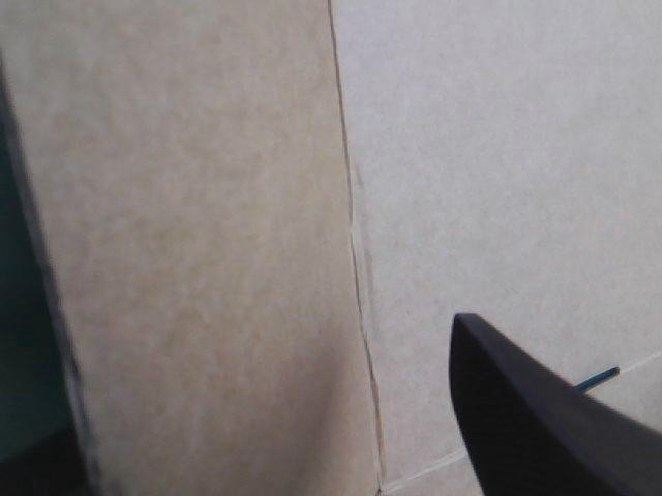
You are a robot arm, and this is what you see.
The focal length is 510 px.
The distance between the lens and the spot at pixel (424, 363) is 19 cm.
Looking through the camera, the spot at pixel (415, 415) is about 19 cm away.
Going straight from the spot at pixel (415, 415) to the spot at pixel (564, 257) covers 9 cm.
